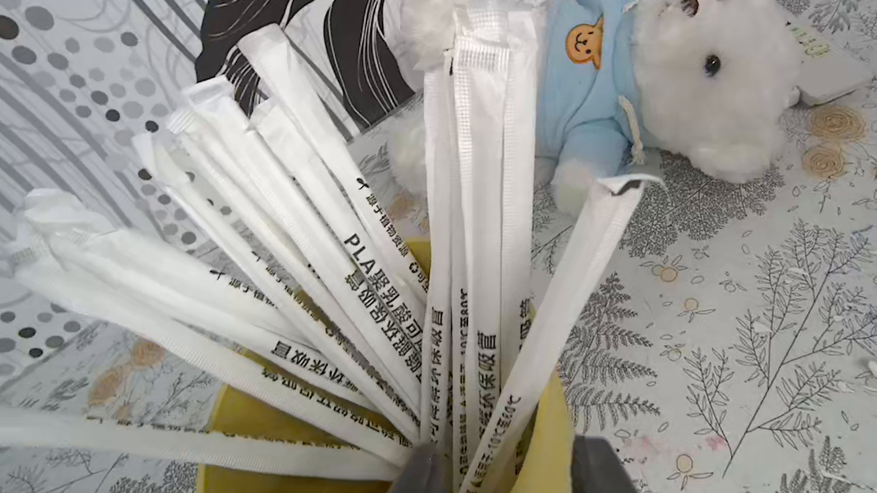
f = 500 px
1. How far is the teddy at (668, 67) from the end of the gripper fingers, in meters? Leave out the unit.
0.286
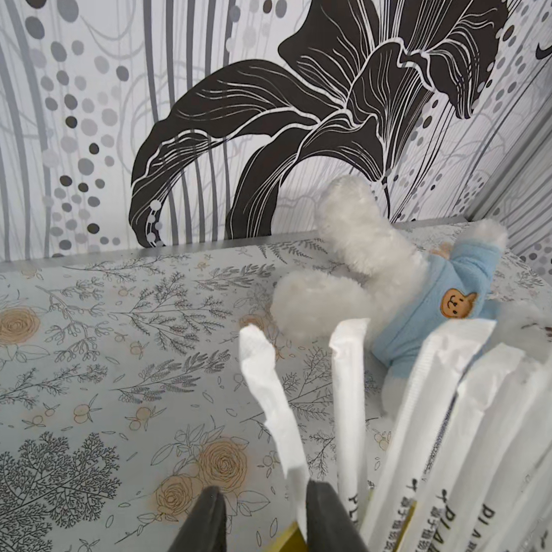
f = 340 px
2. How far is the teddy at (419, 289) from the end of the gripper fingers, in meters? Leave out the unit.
0.301
